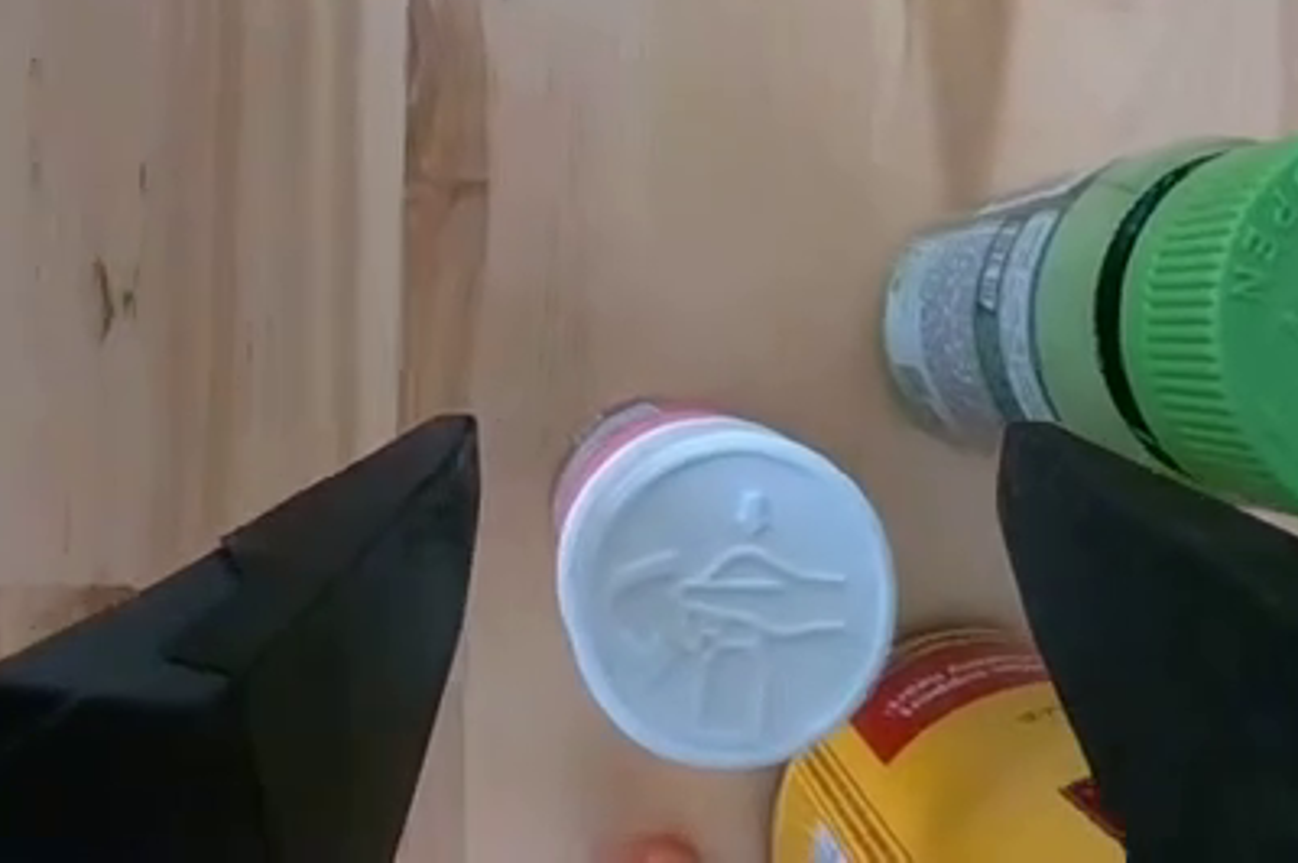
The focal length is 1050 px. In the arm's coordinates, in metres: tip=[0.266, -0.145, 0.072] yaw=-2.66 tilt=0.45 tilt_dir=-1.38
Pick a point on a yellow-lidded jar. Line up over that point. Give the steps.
Yellow-lidded jar: pixel (945, 760)
Going straight down, the gripper lands at: (736, 460)
Offset right in the image ≈ 0.039 m
Offset up in the image ≈ -0.050 m
Image right, in the arm's axes = (cos(yaw), sin(yaw)) = (cos(-2.66), sin(-2.66)) = (-0.886, -0.463)
Image up, in the arm's axes = (-sin(yaw), cos(yaw)) = (0.463, -0.886)
Move = offset right × image right + offset up × image up = 0.039 × (-0.886, -0.463) + (-0.050) × (0.463, -0.886) = (-0.058, 0.026) m
New position = tip + move = (0.266, -0.145) + (-0.058, 0.026) = (0.208, -0.119) m
Distance to move = √((-0.058)² + 0.026²) = 0.064 m
Lined up before the move (within 0.02 m)? 0.064 ≥ 0.02, so no
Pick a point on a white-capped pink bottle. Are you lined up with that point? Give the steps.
White-capped pink bottle: pixel (718, 588)
Going straight down, the gripper lands at: (736, 460)
Offset right in the image ≈ -0.003 m
Offset up in the image ≈ -0.014 m
Image right, in the arm's axes = (cos(yaw), sin(yaw)) = (cos(-2.66), sin(-2.66)) = (-0.886, -0.463)
Image up, in the arm's axes = (-sin(yaw), cos(yaw)) = (0.463, -0.886)
Move = offset right × image right + offset up × image up = -0.003 × (-0.886, -0.463) + (-0.014) × (0.463, -0.886) = (-0.004, 0.014) m
New position = tip + move = (0.266, -0.145) + (-0.004, 0.014) = (0.262, -0.131) m
Distance to move = √((-0.004)² + 0.014²) = 0.015 m
Lined up (within 0.02 m)? 0.015 < 0.02, so yes
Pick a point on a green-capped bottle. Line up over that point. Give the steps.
Green-capped bottle: pixel (1244, 329)
Going straight down, the gripper lands at: (736, 460)
Offset right in the image ≈ 0.049 m
Offset up in the image ≈ 0.015 m
Image right, in the arm's axes = (cos(yaw), sin(yaw)) = (cos(-2.66), sin(-2.66)) = (-0.886, -0.463)
Image up, in the arm's axes = (-sin(yaw), cos(yaw)) = (0.463, -0.886)
Move = offset right × image right + offset up × image up = 0.049 × (-0.886, -0.463) + 0.015 × (0.463, -0.886) = (-0.036, -0.036) m
New position = tip + move = (0.266, -0.145) + (-0.036, -0.036) = (0.230, -0.181) m
Distance to move = √((-0.036)² + (-0.036)²) = 0.051 m
Lined up before the move (within 0.02 m)? 0.051 ≥ 0.02, so no
